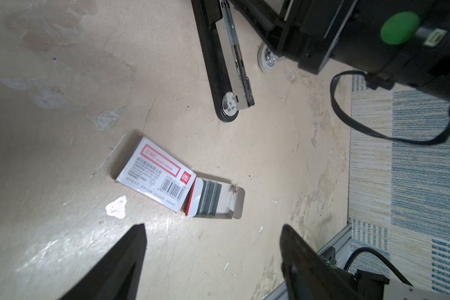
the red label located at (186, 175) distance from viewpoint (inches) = 7
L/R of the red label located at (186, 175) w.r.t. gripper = left
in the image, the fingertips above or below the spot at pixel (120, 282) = above
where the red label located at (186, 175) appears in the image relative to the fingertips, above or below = above
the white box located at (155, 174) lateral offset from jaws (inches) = left 2
